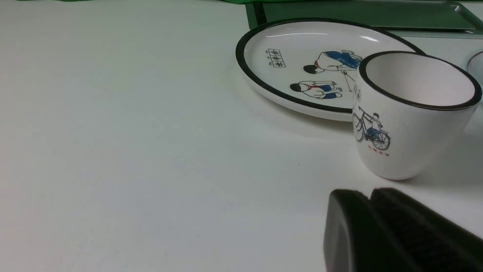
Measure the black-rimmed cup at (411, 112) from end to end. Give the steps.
Actual size ≈ 9.4 cm
Endpoints: (394, 180), (427, 55)
Apparent size = √((427 − 394)² + (180 − 55)²) = 129 px
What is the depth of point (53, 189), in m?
0.312
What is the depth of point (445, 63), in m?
0.315
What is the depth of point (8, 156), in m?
0.340
